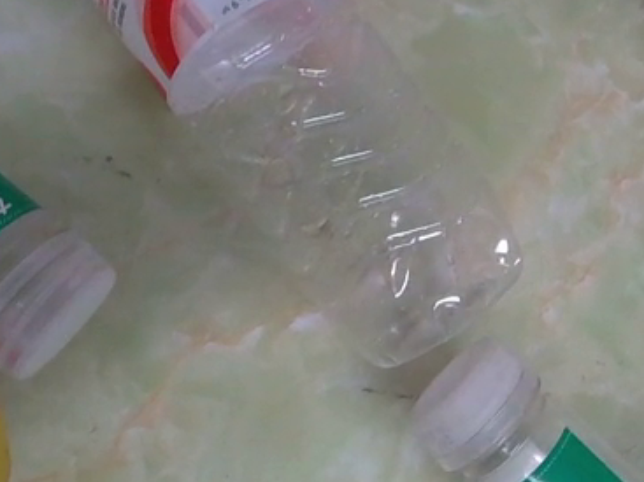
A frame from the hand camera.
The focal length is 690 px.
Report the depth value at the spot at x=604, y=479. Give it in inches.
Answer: Depth: 7.9 in.
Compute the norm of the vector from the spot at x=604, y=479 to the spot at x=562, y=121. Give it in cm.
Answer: Just about 14.1 cm.
